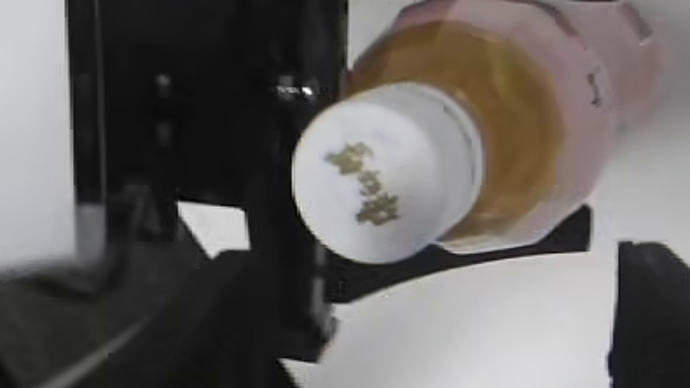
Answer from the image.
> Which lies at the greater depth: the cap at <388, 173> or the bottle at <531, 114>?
The bottle is more distant.
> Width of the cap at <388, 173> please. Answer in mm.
roughly 34 mm
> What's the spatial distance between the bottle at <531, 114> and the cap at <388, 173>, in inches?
They're about 1.6 in apart.
